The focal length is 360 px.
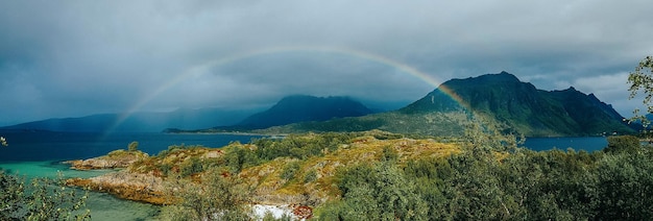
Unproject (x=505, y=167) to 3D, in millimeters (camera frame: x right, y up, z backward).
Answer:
(25268, -8030, -51531)

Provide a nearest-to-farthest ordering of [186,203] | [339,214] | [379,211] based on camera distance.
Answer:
[186,203], [379,211], [339,214]

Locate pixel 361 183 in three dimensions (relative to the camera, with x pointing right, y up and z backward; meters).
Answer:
(6.94, -14.60, -72.44)

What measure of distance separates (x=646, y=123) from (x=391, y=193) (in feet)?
106

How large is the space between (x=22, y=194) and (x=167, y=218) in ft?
68.0

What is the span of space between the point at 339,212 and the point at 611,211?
41.1 m

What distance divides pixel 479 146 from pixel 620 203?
18065mm

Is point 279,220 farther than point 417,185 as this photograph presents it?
No

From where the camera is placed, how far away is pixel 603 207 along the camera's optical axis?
166ft

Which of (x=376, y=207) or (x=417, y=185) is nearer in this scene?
(x=376, y=207)

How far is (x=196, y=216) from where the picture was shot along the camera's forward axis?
137 ft

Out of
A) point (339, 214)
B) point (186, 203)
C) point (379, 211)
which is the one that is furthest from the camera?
point (339, 214)

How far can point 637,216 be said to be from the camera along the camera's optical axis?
1722 inches

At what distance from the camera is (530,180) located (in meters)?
50.2

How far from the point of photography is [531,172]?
50906 mm

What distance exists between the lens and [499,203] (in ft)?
158

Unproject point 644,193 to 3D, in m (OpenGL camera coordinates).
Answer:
(38.69, -10.10, -44.44)

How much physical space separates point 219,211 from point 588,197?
50.6 m

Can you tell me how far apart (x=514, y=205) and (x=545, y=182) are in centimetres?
1266

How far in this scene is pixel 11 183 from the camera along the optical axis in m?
25.1

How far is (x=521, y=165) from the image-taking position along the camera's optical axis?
50031 millimetres

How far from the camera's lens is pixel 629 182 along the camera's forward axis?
45.6m

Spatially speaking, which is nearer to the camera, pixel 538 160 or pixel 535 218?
pixel 535 218
